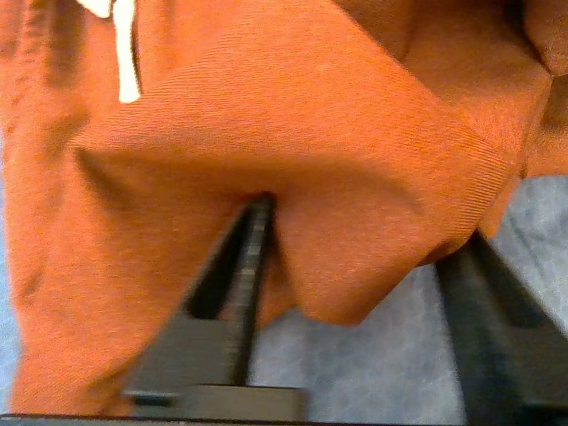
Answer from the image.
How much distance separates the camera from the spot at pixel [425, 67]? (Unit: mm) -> Around 131mm.
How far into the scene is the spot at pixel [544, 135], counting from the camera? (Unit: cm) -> Roughly 13.0cm.
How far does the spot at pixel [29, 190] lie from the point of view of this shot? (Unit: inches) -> Close to 5.6in.
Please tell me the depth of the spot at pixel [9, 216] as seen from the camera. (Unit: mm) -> 143mm.
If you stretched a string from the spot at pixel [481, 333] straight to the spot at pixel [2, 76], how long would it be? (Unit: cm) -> It's about 18.7cm.
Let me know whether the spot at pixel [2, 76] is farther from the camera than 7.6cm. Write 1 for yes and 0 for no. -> 1
